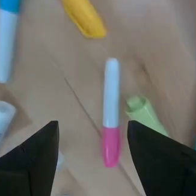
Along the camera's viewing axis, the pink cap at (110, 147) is 15.2 centimeters out.
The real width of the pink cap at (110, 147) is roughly 1.3 centimeters.
